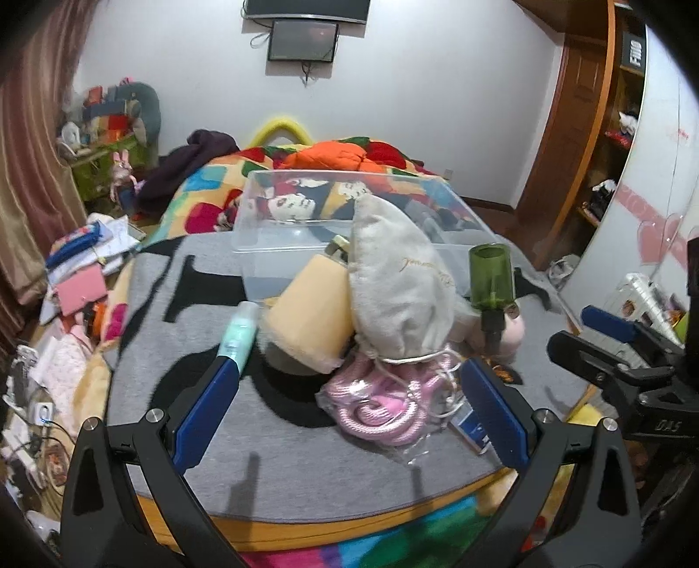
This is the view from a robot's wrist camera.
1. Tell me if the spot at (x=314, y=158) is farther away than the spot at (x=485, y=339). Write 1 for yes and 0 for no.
1
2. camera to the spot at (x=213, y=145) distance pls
Approximately 77.1 centimetres
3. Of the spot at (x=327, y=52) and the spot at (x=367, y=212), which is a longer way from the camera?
The spot at (x=327, y=52)
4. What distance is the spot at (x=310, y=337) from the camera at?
Approximately 16.4 centimetres
